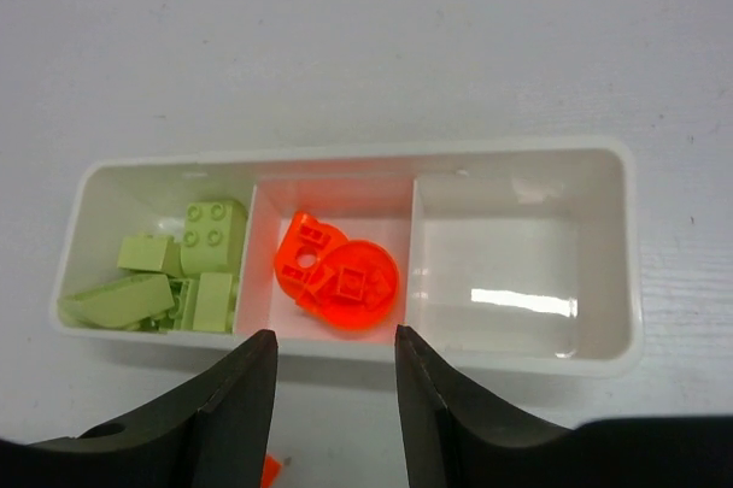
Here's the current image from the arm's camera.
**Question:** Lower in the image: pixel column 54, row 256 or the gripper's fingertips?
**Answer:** the gripper's fingertips

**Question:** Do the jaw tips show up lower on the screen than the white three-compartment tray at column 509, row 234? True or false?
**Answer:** true

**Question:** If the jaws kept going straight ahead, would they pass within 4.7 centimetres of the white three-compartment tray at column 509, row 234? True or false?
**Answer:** false

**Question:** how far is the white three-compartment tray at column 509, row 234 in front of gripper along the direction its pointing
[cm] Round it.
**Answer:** approximately 10 centimetres

